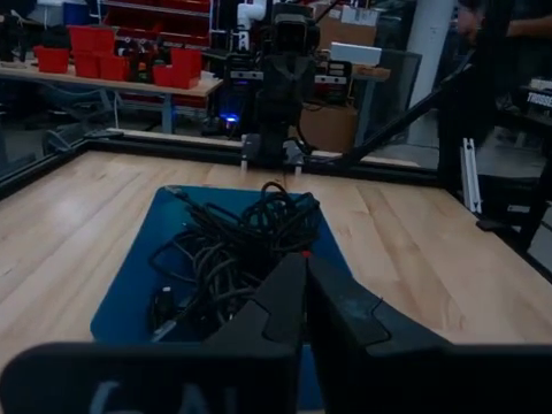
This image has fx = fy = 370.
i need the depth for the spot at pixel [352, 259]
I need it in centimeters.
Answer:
47.2cm
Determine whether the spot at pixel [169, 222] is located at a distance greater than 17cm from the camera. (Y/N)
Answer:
Y
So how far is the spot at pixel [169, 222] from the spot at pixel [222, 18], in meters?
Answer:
3.950m
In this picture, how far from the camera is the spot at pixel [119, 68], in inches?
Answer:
85.5in
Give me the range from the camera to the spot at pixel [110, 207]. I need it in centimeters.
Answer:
52.6cm
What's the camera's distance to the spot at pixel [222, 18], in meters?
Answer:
3.815m
